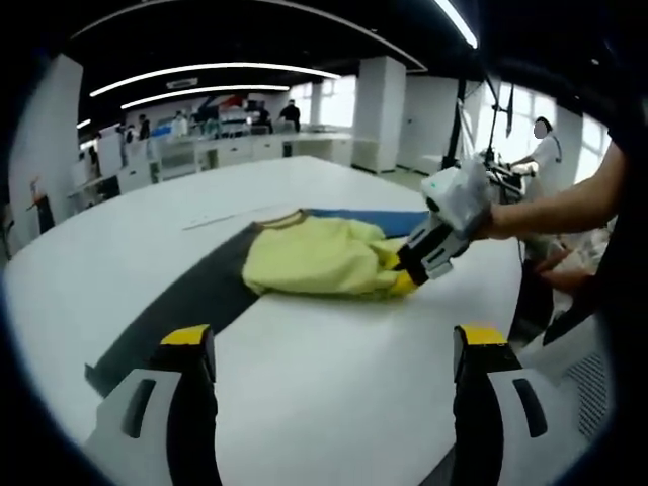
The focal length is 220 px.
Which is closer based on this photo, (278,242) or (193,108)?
(278,242)

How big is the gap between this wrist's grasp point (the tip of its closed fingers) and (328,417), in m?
0.11

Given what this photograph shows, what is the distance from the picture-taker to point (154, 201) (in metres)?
0.55

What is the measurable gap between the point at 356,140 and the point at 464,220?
3.47m

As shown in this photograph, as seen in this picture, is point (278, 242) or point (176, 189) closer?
point (278, 242)

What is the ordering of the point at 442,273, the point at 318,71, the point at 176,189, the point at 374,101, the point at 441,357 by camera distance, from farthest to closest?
the point at 318,71 → the point at 374,101 → the point at 176,189 → the point at 442,273 → the point at 441,357

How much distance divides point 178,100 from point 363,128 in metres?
5.11

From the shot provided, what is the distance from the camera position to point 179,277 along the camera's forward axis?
0.918 feet

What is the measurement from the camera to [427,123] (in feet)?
12.37

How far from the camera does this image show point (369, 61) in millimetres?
3139

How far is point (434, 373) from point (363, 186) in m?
0.64

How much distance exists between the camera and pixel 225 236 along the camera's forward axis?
397mm

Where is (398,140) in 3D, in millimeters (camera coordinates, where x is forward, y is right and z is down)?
(4082, 1398, -2112)

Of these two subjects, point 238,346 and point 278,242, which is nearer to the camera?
point 238,346

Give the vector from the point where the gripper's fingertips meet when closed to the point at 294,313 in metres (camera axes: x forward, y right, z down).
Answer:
(0.130, -0.045, 0.041)

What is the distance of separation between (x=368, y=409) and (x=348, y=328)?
0.336 ft

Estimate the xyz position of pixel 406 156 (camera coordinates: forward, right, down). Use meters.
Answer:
(4.464, 1.689, -1.903)

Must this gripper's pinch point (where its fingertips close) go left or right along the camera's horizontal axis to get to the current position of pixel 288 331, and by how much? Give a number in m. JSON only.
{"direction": "left", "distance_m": 0.049}

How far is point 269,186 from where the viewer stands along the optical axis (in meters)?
0.67

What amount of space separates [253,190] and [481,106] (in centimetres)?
468.7

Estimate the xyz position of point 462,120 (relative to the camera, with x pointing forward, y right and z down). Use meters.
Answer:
(0.629, 0.503, -0.460)

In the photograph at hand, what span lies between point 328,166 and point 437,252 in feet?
2.67

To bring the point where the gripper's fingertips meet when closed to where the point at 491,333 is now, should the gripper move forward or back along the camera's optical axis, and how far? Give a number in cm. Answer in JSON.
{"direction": "back", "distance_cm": 4.8}

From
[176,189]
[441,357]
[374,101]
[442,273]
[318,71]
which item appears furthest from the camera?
[318,71]

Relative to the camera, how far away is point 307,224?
0.44 metres

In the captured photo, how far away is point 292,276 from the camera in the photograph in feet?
0.90

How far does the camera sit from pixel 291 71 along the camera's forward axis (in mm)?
4398
